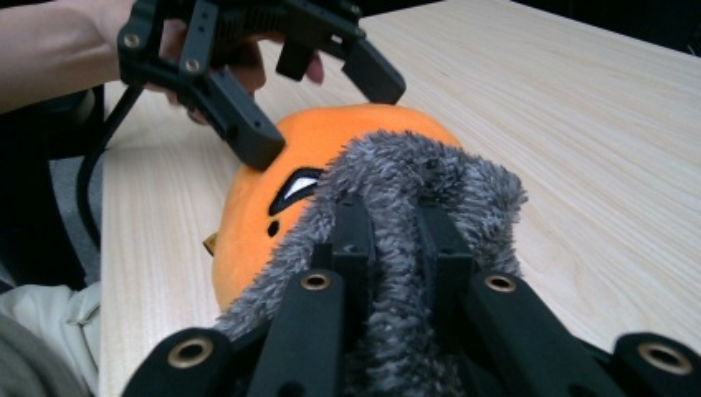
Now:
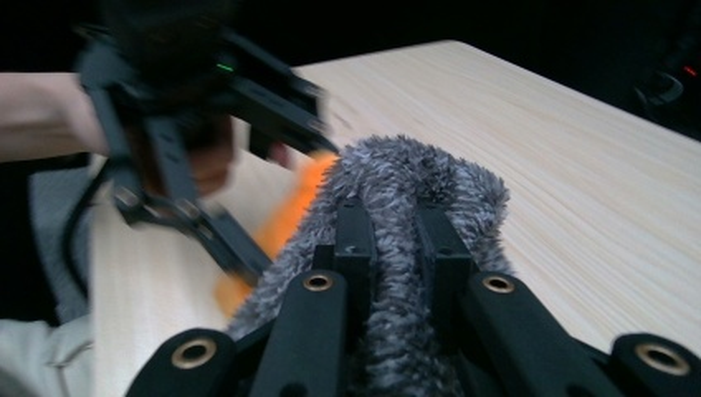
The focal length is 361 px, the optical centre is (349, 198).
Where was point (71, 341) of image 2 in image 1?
[90, 301]
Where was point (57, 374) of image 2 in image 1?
[77, 331]
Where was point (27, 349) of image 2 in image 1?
[49, 311]
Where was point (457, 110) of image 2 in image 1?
[485, 60]
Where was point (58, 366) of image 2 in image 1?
[79, 324]
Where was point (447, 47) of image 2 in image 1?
[477, 1]
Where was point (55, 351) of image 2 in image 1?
[75, 310]
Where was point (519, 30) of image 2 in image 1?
out of view
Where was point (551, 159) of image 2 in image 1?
[594, 105]
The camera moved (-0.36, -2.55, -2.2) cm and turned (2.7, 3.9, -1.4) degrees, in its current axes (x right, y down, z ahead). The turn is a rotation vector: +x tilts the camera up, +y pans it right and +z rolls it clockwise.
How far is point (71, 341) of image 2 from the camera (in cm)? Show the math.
In image 1: (90, 301)
Lens distortion: small
Without the rotation = (90, 301) rotated by (-2.7, -3.9, 1.4) degrees = (44, 319)
Disparity in x = 44 - 71 = -27 px
Pixels from centre = 44 - 349 = -305 px
Depth = (focal length × move right - pixels from centre × move ahead) / disparity = (361 × (-0.36) - (-305) × (-2.2)) / (-27) = (-129.96 - 671) / (-27) = -800.96 / (-27) = 29.7 cm
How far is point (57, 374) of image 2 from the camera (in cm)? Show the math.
In image 1: (77, 331)
Lens distortion: small
Without the rotation = (77, 331) rotated by (-2.7, -3.9, 1.4) degrees = (27, 351)
Disparity in x = 27 - 57 = -30 px
Pixels from centre = 27 - 349 = -322 px
Depth = (focal length × move right - pixels from centre × move ahead) / disparity = (361 × (-0.36) - (-322) × (-2.2)) / (-30) = (-129.96 - 708.4) / (-30) = -838.36 / (-30) = 27.9 cm
